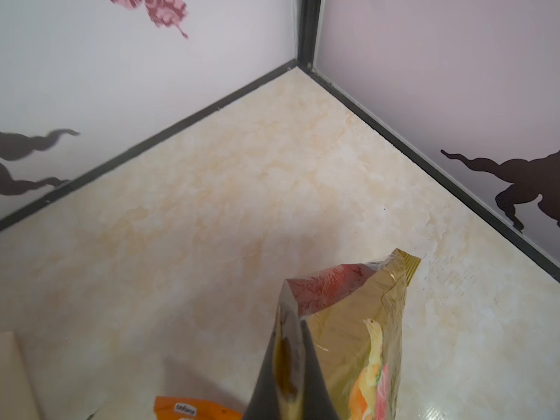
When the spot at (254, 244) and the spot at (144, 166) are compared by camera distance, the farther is the spot at (144, 166).
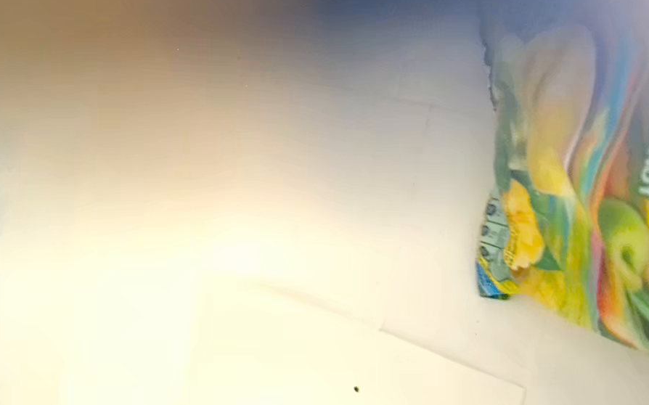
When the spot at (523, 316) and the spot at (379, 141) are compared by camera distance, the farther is the spot at (379, 141).
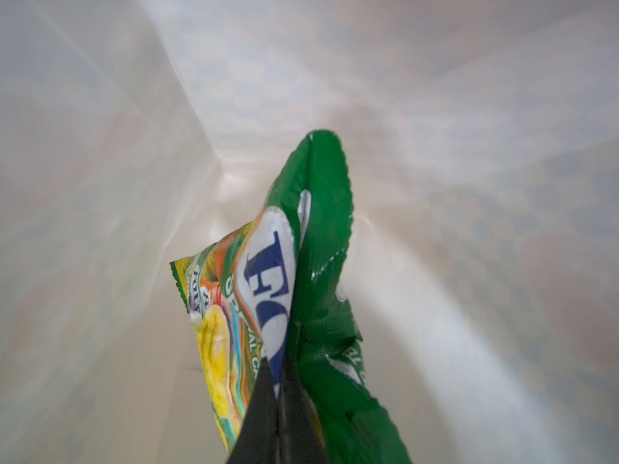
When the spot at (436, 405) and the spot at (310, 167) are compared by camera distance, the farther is the spot at (436, 405).
